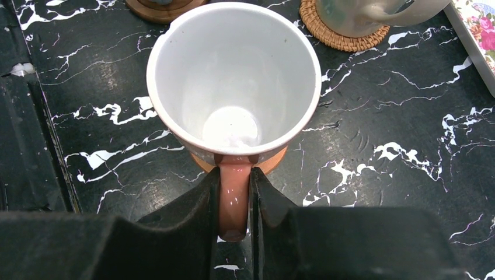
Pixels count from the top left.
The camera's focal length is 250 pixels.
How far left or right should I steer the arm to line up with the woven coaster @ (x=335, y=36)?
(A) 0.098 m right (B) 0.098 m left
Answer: A
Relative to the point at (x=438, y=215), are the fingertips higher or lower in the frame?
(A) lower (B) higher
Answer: B
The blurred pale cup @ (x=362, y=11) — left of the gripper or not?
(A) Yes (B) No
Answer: B
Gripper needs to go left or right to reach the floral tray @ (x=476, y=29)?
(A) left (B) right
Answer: B
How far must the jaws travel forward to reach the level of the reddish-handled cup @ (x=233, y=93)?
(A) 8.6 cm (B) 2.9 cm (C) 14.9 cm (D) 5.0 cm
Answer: D
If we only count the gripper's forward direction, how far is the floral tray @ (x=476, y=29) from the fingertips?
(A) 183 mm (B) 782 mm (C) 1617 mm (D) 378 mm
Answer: A
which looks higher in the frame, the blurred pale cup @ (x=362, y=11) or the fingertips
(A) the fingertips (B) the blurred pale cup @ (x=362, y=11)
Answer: B
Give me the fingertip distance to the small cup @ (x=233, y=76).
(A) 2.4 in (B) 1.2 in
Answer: A
